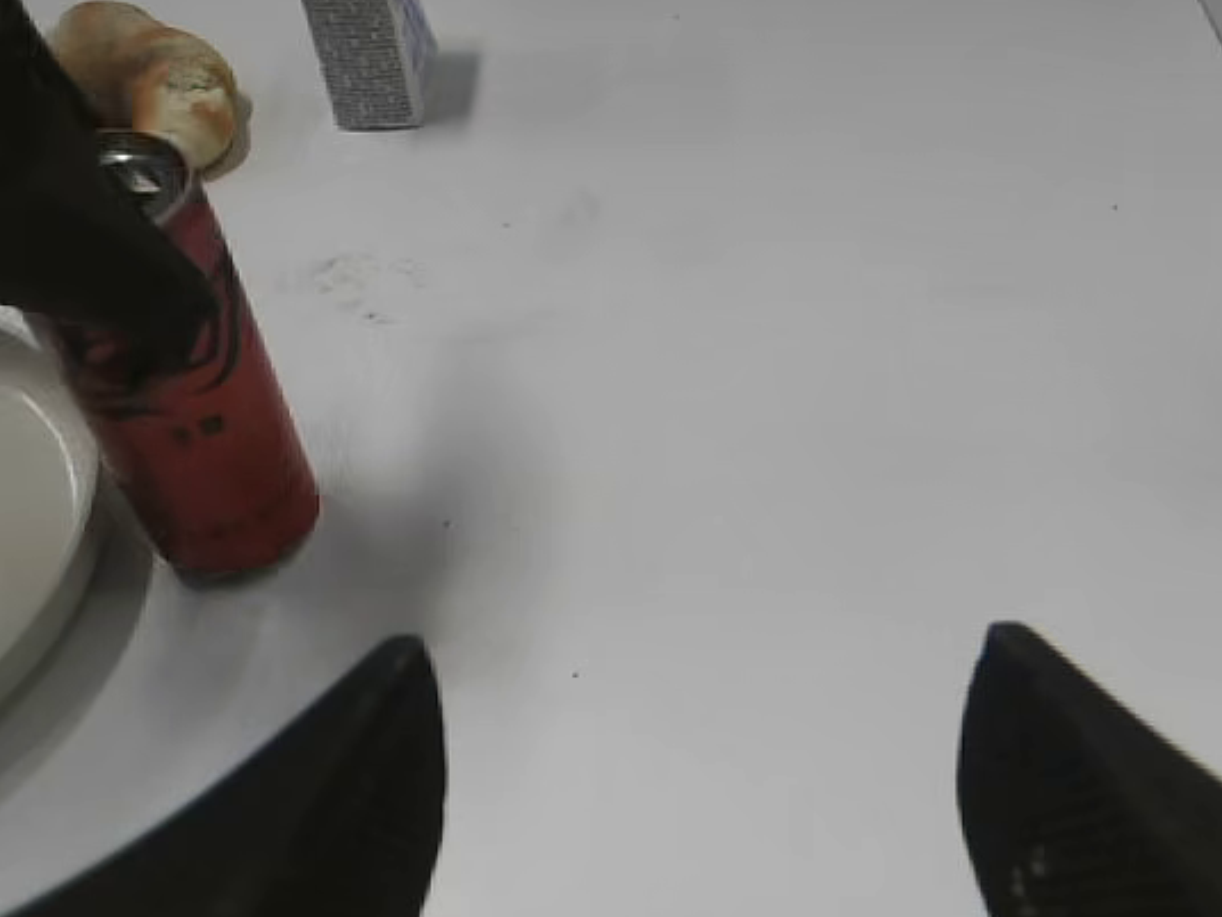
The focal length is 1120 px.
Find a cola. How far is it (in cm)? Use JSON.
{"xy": [194, 420], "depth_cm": 33.5}
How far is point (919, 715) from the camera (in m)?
0.35
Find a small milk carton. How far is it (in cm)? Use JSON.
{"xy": [368, 49], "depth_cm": 52.1}
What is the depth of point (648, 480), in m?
0.41
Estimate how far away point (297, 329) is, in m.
0.48
